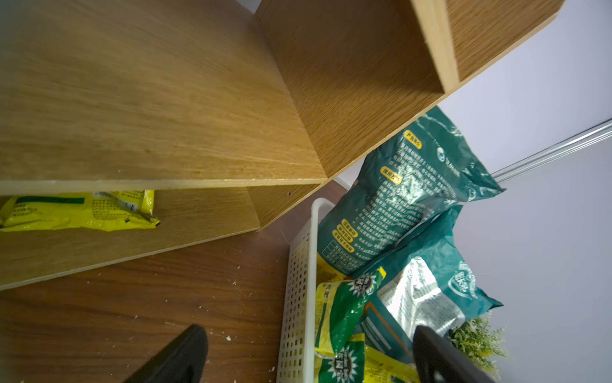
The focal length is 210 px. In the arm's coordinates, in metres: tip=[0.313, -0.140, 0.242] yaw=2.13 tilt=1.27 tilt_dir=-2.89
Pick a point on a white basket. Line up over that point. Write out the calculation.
White basket: at (296, 353)
Where the gripper would land: (241, 337)
Error right in the picture: about 0.143 m
Error up in the picture: about 0.007 m (measured in the arm's xy plane; from this camera angle, the point appears below the landing spot)
Picture right, in the arm's axes = (cos(yaw), sin(yaw)) = (cos(2.13), sin(2.13)) = (-0.531, 0.848)
Picture up, in the arm's axes = (-sin(yaw), cos(yaw)) = (-0.848, -0.531)
Move = error right * picture right + error up * picture up = 0.143 * (-0.531, 0.848) + 0.007 * (-0.848, -0.531) = (-0.082, 0.118) m
New position = tip + move = (0.313, -0.140) + (-0.082, 0.118) = (0.231, -0.022) m
Length of the move = sqrt((-0.082)^2 + 0.118^2) = 0.144 m
Lined up to begin with (within 0.02 m)? 0.144 >= 0.02, so no
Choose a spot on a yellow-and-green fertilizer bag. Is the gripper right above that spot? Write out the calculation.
Yellow-and-green fertilizer bag: at (103, 210)
Where the gripper would land: (241, 337)
Error right in the picture: about -0.097 m
Error up in the picture: about 0.103 m
Picture right, in the arm's axes = (cos(yaw), sin(yaw)) = (cos(2.13), sin(2.13)) = (-0.531, 0.848)
Picture up, in the arm's axes = (-sin(yaw), cos(yaw)) = (-0.848, -0.531)
Move = error right * picture right + error up * picture up = -0.097 * (-0.531, 0.848) + 0.103 * (-0.848, -0.531) = (-0.036, -0.137) m
New position = tip + move = (0.313, -0.140) + (-0.036, -0.137) = (0.277, -0.277) m
Length of the move = sqrt((-0.036)^2 + (-0.137)^2) = 0.142 m
Lined up (within 0.02 m)? 0.142 >= 0.02, so no
